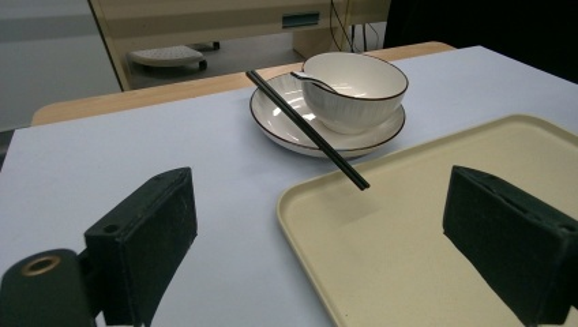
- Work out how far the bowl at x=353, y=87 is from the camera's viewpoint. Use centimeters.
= 36
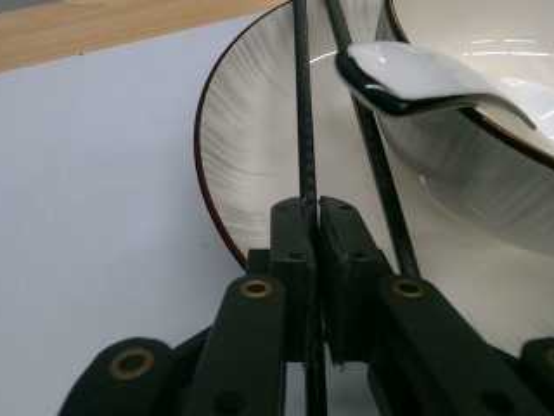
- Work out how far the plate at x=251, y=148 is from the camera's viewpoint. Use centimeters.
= 15
